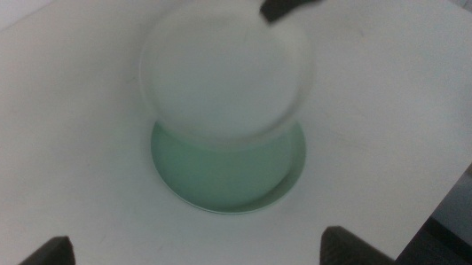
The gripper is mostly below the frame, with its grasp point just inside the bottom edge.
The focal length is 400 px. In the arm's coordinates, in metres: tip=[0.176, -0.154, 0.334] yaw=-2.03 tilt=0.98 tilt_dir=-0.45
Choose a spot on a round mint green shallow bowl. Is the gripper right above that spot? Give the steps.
Round mint green shallow bowl: at (229, 177)
Spot straight below the gripper: below the picture
Error right in the picture ≈ 0.035 m
Error up in the picture ≈ 0.207 m
Picture right, in the arm's axes = (cos(yaw), sin(yaw)) = (cos(-2.03), sin(-2.03)) = (-0.443, -0.896)
Picture up, in the arm's axes = (-sin(yaw), cos(yaw)) = (0.896, -0.443)
Move = error right × picture right + error up × picture up = 0.035 × (-0.443, -0.896) + 0.207 × (0.896, -0.443) = (0.170, -0.123) m
Target = tip + move = (0.176, -0.154) + (0.170, -0.123) = (0.346, -0.277) m
Length of the move = √(0.170² + (-0.123)²) = 0.210 m
Lined up (within 0.02 m)? 0.210 ≥ 0.02, so no
